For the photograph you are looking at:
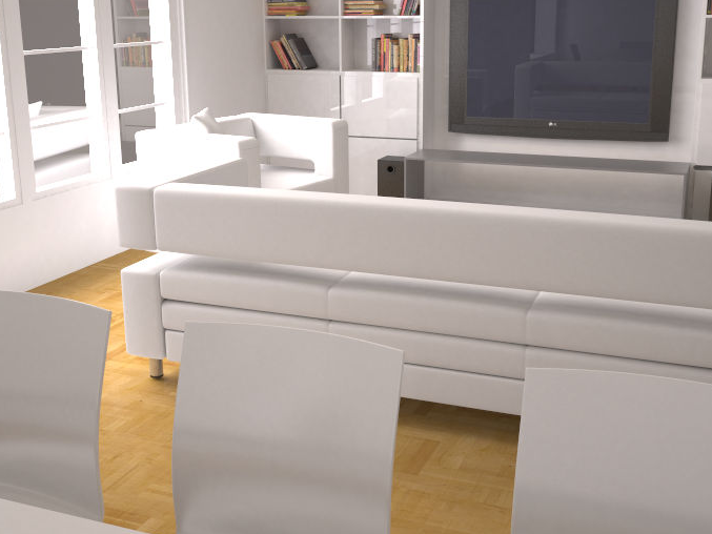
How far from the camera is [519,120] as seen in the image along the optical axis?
23.3 ft

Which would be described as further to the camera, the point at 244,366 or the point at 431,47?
the point at 431,47

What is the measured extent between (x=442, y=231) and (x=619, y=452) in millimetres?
1697

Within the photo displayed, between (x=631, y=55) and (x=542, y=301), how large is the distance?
3.96m

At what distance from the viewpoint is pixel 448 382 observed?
3.40 meters

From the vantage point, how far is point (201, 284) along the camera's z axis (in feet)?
12.1

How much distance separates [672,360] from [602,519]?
1581 millimetres

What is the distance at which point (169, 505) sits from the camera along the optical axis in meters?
3.02

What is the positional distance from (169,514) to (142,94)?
3.79 m

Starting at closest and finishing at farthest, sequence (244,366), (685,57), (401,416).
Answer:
(244,366) < (401,416) < (685,57)

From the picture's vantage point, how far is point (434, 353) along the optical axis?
339 cm

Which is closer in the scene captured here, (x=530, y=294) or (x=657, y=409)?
(x=657, y=409)

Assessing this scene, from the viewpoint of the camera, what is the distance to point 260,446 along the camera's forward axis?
6.13 feet

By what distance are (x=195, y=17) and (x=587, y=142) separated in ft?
9.98

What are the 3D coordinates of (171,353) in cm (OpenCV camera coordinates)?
(-76, 36, 385)

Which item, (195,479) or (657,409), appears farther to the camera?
(195,479)

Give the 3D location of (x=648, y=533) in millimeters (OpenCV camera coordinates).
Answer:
(496, 452, 1601)

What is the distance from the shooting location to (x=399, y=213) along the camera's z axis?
3294 millimetres

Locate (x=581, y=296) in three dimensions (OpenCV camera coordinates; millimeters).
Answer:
(805, 106, 3339)

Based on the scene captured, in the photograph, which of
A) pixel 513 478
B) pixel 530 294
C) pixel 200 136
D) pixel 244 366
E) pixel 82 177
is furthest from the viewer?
pixel 82 177

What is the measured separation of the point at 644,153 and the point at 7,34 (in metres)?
4.47

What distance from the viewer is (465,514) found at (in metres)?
2.94

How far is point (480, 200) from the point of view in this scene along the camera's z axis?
24.1 ft
